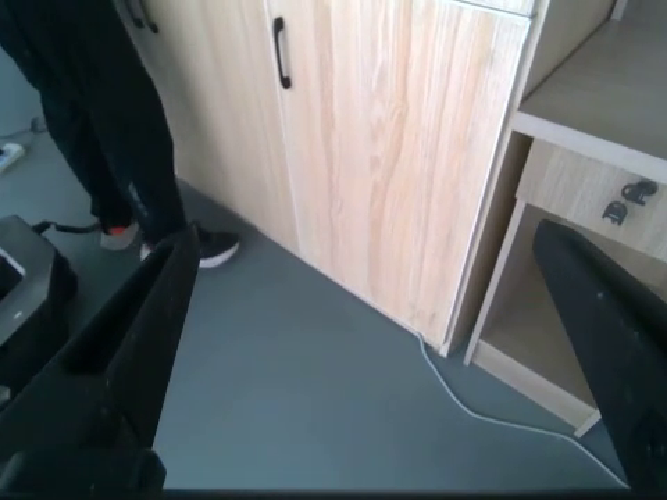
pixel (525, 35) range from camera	53.7 cm
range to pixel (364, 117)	76.9 cm
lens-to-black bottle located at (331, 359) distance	no black bottle in view
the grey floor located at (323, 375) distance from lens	109.4 cm
